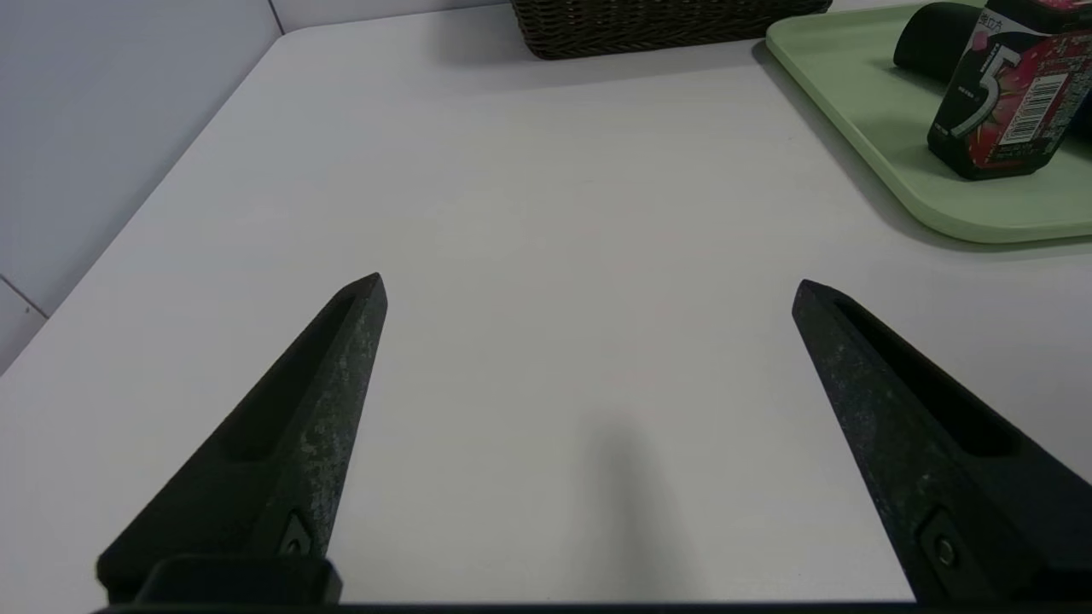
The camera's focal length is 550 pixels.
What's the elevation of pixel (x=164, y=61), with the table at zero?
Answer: approximately 4.8 cm
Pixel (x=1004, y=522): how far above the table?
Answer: approximately 10.2 cm
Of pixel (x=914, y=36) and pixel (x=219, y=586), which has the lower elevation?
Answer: pixel (x=914, y=36)
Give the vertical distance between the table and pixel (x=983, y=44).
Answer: approximately 6.0 cm
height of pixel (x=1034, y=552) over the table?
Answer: approximately 10.3 cm
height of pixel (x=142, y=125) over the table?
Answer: approximately 2.8 cm
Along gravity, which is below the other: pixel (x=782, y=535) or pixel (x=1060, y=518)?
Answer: pixel (x=782, y=535)
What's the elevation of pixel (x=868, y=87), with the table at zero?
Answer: approximately 0.0 cm
